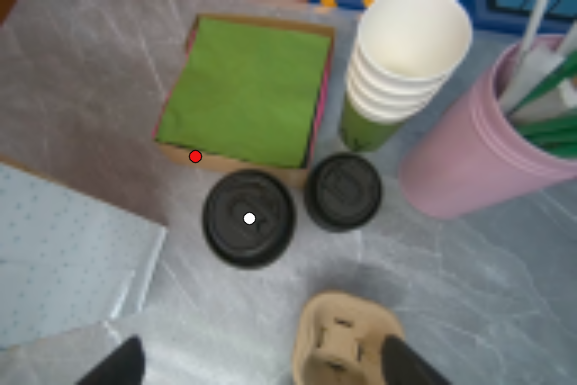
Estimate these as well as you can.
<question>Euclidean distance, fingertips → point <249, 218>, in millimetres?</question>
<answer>The gap is 129 mm.</answer>
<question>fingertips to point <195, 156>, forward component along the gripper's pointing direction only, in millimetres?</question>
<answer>Close to 263 mm.</answer>
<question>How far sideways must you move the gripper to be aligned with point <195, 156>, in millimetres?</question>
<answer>It comes to 95 mm left.</answer>
